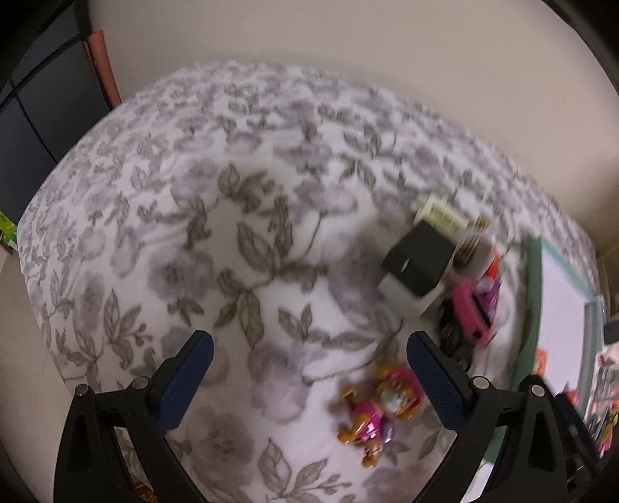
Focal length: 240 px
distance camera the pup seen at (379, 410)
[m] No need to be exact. It's roughly 0.14 m from the lens.
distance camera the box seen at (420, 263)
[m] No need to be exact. It's roughly 0.15 m from the lens.
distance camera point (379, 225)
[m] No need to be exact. It's roughly 0.22 m from the lens.
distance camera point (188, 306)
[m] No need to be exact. It's roughly 0.18 m from the lens.
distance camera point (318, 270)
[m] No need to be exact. It's roughly 0.20 m from the lens.
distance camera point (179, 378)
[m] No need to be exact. It's roughly 0.07 m from the lens.
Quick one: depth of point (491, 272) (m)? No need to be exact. It's roughly 0.18 m from the lens.
